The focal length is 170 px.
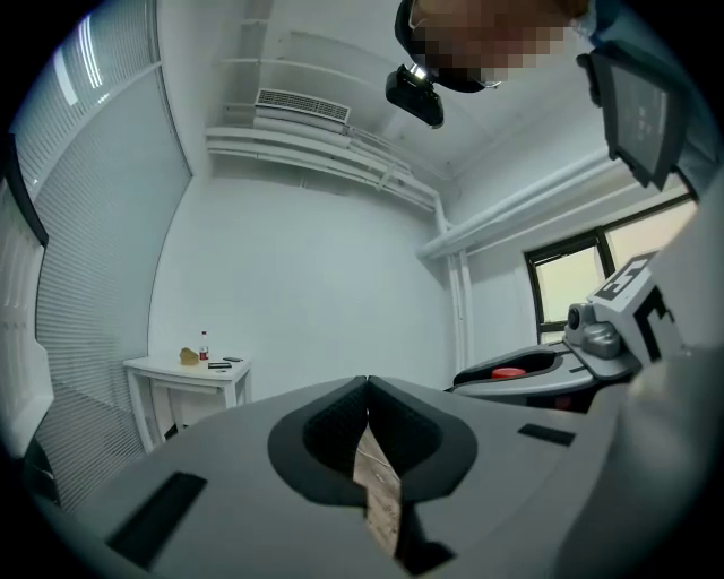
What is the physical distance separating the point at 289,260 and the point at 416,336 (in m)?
1.673

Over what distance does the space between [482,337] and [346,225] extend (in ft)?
7.012

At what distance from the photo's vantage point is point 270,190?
1.549 metres

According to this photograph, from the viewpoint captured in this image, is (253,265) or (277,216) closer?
(253,265)

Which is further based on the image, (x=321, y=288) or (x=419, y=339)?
(x=419, y=339)

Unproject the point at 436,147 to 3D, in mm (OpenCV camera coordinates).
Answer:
(944, -1917, 1779)

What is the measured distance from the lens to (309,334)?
4.913 feet

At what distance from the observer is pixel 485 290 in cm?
187.0

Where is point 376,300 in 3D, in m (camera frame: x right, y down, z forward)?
(0.120, 0.102, 1.857)

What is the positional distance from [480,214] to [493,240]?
586 millimetres

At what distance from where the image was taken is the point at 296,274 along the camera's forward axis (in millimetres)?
1542

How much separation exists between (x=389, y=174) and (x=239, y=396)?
104.03 inches

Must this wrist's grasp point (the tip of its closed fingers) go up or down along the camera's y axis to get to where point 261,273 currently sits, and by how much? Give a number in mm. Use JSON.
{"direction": "up", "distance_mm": 216}

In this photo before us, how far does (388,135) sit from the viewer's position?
5.146 ft

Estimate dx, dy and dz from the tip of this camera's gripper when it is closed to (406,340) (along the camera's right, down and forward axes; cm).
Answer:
(48.0, 53.7, 182.5)

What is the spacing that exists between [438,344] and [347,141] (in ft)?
8.590

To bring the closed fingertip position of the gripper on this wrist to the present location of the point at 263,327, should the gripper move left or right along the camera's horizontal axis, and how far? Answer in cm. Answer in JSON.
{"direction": "left", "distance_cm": 89.5}

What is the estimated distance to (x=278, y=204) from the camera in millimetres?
1570

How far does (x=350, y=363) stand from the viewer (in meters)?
1.608

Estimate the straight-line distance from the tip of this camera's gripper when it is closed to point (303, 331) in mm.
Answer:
1518

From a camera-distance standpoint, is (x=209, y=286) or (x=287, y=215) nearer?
(x=209, y=286)

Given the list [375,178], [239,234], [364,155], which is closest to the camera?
[239,234]

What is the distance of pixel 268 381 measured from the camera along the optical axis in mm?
1268

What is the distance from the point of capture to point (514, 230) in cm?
154.7

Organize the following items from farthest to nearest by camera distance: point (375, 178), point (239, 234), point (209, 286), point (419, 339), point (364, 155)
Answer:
point (419, 339) → point (375, 178) → point (364, 155) → point (239, 234) → point (209, 286)

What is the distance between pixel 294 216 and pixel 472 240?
6.546ft

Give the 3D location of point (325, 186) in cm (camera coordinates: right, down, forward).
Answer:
(-48.2, -127.0, 184.0)
